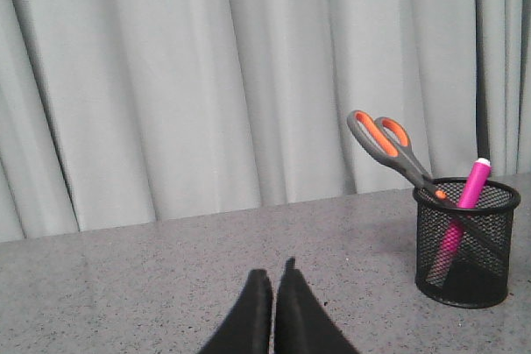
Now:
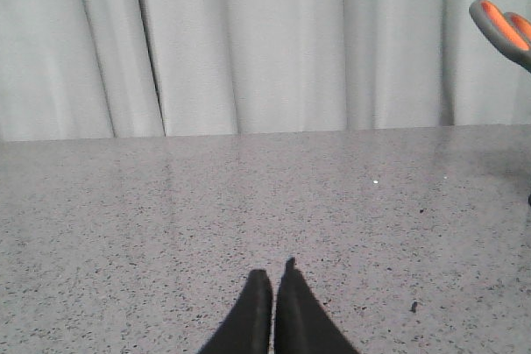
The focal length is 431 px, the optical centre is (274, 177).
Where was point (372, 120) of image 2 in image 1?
[284, 195]
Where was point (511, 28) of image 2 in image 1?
[382, 135]
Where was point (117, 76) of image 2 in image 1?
[24, 178]
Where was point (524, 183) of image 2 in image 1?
[412, 259]
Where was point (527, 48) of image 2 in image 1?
[396, 154]
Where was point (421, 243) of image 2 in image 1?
hidden
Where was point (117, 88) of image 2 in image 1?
[25, 190]
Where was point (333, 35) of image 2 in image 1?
[239, 124]
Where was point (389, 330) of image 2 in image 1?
out of view
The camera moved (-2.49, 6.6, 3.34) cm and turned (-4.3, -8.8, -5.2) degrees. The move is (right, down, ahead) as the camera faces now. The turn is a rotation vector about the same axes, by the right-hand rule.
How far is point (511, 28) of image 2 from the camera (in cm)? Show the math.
Match in image 1: (382, 135)
Lens distortion: small
Without the rotation = (382, 135) rotated by (4.3, 8.8, 5.2) degrees = (462, 113)
Disparity in y = 113 - 28 = 85 px
Pixels from centre = 113 - 177 = -64 px
Depth = (focal length * move down - pixels from centre * move ahead) / disparity = (431 * 6.6 - (-64) * 3.34) / 85 = (2844.6 - (-213.76)) / 85 = 3058.36 / 85 = 36.0 cm
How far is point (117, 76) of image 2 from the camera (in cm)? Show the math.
Match in image 1: (24, 178)
Lens distortion: small
Without the rotation = (24, 178) rotated by (4.3, 8.8, 5.2) degrees = (107, 128)
Disparity in y = 128 - 76 = 52 px
Pixels from centre = 128 - 177 = -49 px
Depth = (focal length * move down - pixels from centre * move ahead) / disparity = (431 * 6.6 - (-49) * 3.34) / 52 = (2844.6 - (-163.66)) / 52 = 3008.26 / 52 = 57.9 cm
